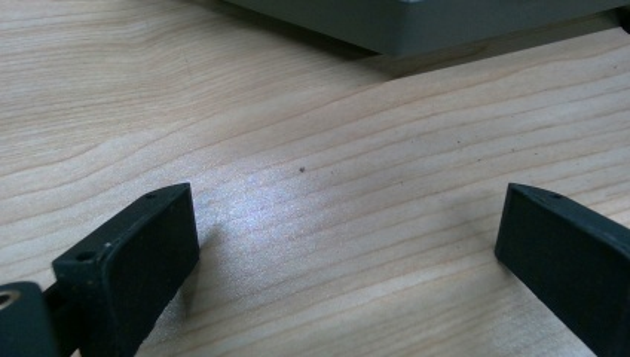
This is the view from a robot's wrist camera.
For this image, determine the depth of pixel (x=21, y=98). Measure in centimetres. 14.5
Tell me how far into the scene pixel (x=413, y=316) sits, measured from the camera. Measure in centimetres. 11.8
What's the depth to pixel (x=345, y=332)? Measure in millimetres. 114
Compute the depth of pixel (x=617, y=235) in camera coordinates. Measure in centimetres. 7.1
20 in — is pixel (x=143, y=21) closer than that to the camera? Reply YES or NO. YES
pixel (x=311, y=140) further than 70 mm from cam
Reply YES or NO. YES
